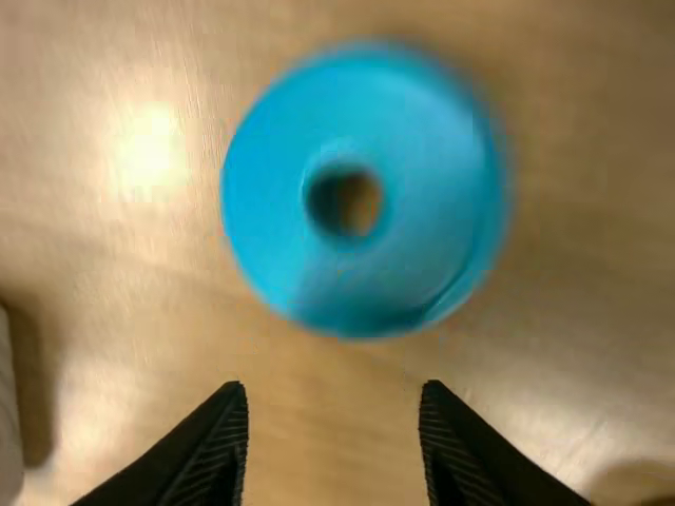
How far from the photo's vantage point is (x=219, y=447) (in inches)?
3.03

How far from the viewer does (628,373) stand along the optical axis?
0.415 ft

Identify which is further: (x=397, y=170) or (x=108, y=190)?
(x=108, y=190)

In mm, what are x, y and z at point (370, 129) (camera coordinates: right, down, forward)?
(8, -24, 78)

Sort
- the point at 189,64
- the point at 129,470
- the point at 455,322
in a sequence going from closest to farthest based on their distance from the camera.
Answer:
the point at 129,470, the point at 189,64, the point at 455,322

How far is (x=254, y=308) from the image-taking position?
0.409 feet

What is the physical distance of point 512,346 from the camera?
0.125 m

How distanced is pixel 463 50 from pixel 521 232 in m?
0.049

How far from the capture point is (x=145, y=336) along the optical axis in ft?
0.429

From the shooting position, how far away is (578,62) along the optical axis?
0.312 ft

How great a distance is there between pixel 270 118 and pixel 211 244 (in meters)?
0.049

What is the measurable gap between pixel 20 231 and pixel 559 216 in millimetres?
153

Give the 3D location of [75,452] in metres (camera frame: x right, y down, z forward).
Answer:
(-0.096, 0.075, 0.152)

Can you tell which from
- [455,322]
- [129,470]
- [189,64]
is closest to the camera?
[129,470]

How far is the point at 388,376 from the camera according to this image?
5.18 inches

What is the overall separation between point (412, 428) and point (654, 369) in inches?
3.04

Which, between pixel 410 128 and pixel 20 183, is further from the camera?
pixel 20 183

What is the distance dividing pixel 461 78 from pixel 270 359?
0.098 metres

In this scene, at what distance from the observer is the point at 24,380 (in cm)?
14.0

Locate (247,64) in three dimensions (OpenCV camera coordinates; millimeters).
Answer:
(-20, -46, 99)

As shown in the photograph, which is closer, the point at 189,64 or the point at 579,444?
the point at 189,64

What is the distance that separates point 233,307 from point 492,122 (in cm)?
8.8

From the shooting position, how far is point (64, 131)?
10.7 cm
